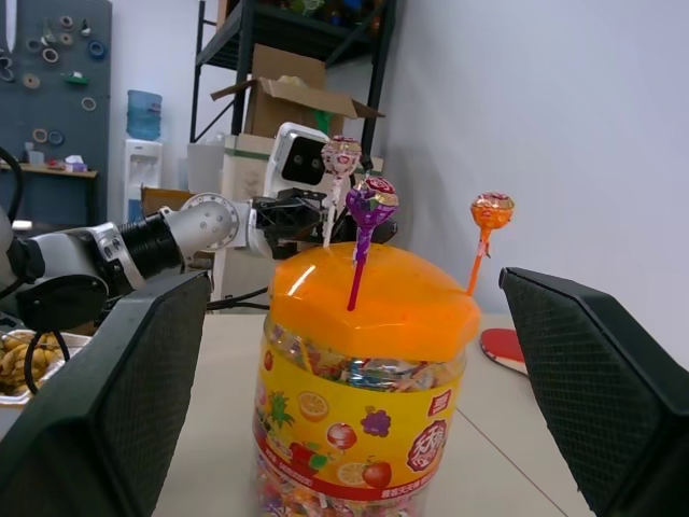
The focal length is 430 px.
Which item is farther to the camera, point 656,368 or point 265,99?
point 265,99

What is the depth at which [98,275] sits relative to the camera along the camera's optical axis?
346 mm

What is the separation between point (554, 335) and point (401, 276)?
193mm

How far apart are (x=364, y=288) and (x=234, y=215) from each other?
209mm

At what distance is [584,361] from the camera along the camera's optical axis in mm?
71

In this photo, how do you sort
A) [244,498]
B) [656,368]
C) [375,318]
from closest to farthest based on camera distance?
[656,368] → [375,318] → [244,498]

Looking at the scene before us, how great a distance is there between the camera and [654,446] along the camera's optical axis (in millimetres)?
57

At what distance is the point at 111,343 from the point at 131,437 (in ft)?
0.048

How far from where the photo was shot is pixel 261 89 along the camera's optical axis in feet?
3.233

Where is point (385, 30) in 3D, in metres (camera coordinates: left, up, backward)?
(-0.147, 0.705, -1.299)

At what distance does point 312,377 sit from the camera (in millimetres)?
252

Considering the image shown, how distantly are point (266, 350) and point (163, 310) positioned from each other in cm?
21.4

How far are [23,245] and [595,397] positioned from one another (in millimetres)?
372

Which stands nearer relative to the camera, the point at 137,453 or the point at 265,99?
the point at 137,453

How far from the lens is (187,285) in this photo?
0.290 feet

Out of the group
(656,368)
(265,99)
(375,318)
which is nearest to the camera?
(656,368)

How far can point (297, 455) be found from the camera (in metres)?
0.266

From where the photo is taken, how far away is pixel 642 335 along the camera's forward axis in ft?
0.216

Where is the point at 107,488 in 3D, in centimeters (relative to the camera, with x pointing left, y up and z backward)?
(3.4, -3.3, -6.1)

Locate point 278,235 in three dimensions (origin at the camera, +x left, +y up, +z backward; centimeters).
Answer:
(4.8, 1.9, -34.3)

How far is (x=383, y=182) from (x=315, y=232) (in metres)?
0.113

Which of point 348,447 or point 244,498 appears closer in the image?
point 348,447

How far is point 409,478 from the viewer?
27.2 centimetres
